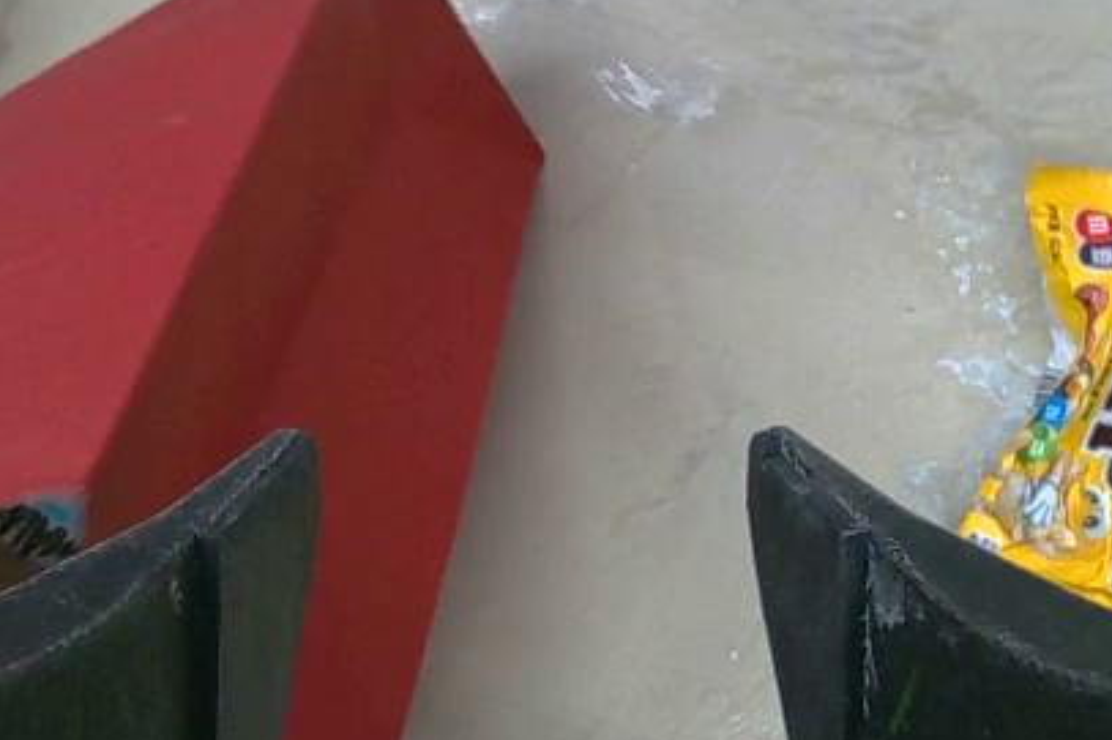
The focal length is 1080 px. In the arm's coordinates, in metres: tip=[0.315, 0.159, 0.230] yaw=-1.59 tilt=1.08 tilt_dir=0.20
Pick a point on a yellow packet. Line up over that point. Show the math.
Yellow packet: at (1083, 498)
Where the gripper would land: (794, 471)
Offset right in the image ~ 0.082 m
Offset up in the image ~ -0.008 m
Image right, in the arm's axes = (cos(yaw), sin(yaw)) = (cos(-1.59), sin(-1.59)) = (-0.019, -1.000)
Image up, in the arm's axes = (-sin(yaw), cos(yaw)) = (1.000, -0.019)
Move = offset right * image right + offset up * image up = 0.082 * (-0.019, -1.000) + (-0.008) * (1.000, -0.019) = (-0.010, -0.082) m
Goal = tip + move = (0.315, 0.159) + (-0.010, -0.082) = (0.305, 0.077) m
Length of the move = sqrt((-0.010)**2 + (-0.082)**2) = 0.083 m
Lined up before the move (within 0.02 m)? 0.083 >= 0.02, so no
